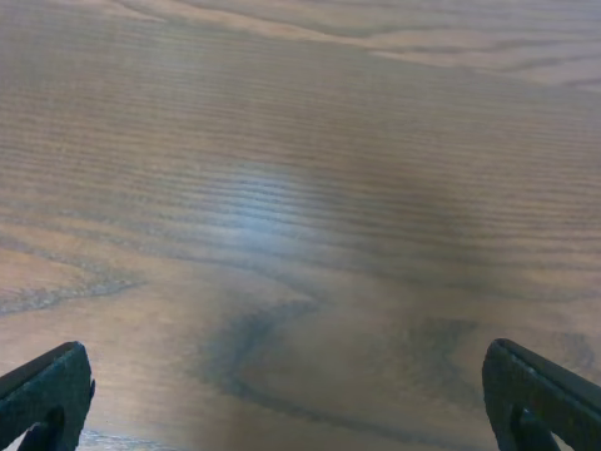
1. depth check: the point at (512, 100) beyond the point at (361, 332)?
Yes
2. In this picture, how far from the camera is the point at (493, 145)?
0.257 metres from the camera.
3. What's the camera depth reading for the point at (301, 125)?
0.239 metres.
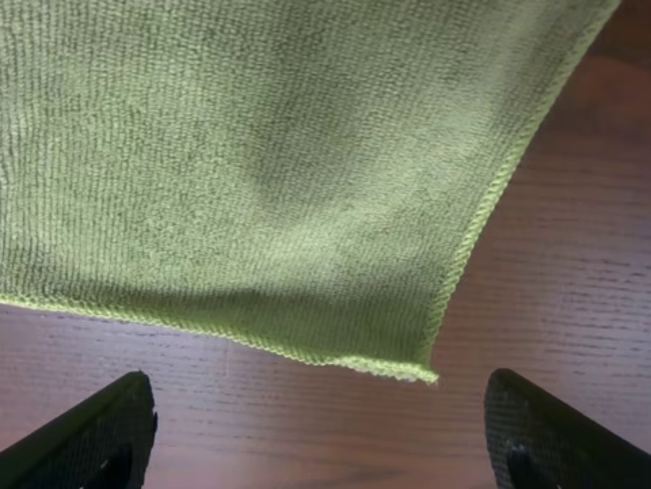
4. depth check: the point at (543, 450) beyond the point at (201, 385)?
No
5. In this picture, how far from the camera is the point at (395, 249)?
0.148 metres from the camera.
6. What's the camera depth reading for the point at (615, 205)?
0.149 metres.
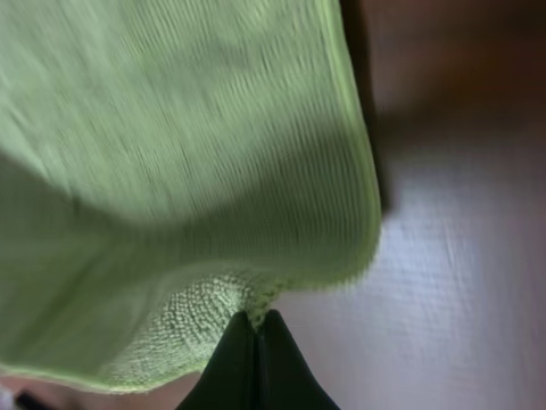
7. depth check: the point at (324, 304) beyond the point at (328, 202)?
Yes
8. In this picture, how far from the camera is the point at (221, 83)?
0.114 metres from the camera.
9. What's the camera depth reading for the point at (230, 220)?
0.139 metres.
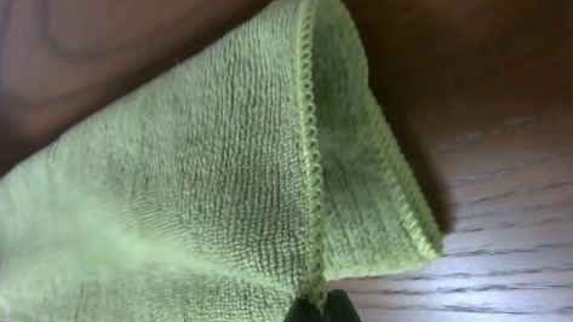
10. depth check: the point at (4, 259) beyond the point at (281, 108)?
Yes
11. In this picture, how far from the camera is the point at (294, 239)?
0.105 metres from the camera.
12. What's the camera depth reading for the point at (308, 45)?
0.106 metres.
